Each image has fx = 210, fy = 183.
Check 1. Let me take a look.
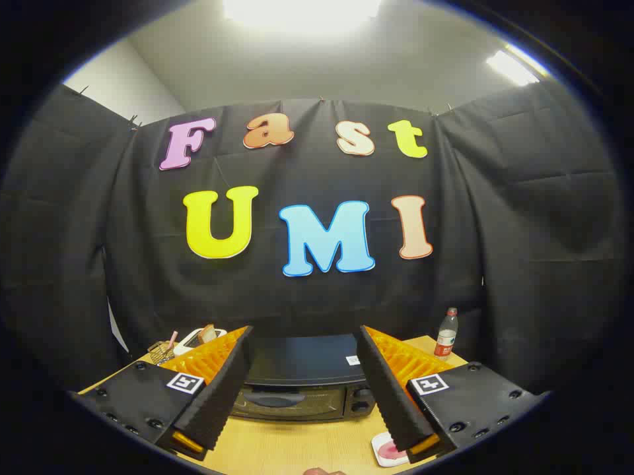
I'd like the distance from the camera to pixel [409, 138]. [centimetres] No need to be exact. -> roughly 91 cm
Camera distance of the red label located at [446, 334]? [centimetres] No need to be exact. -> roughly 51 cm
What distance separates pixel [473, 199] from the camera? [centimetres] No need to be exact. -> roughly 82 cm
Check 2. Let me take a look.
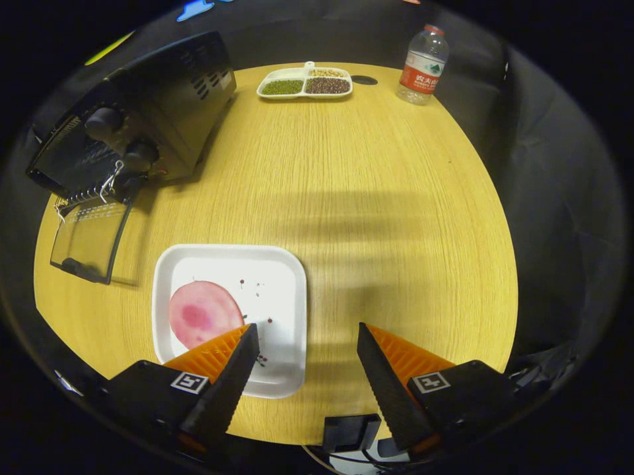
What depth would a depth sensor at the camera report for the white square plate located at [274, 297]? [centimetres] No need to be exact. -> roughly 17 cm
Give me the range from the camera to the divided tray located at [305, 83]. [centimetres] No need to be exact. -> roughly 27 cm
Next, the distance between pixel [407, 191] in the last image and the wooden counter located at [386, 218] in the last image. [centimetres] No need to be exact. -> roughly 5 cm
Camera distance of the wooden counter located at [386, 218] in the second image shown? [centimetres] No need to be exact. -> roughly 19 cm
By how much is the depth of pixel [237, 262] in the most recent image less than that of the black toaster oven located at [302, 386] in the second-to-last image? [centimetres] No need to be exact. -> 12 cm
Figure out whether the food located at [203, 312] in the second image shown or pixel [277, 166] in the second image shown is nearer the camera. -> the food located at [203, 312] in the second image shown
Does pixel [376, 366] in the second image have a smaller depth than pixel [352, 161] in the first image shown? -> yes
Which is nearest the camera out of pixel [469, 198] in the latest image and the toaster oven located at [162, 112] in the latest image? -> the toaster oven located at [162, 112] in the latest image
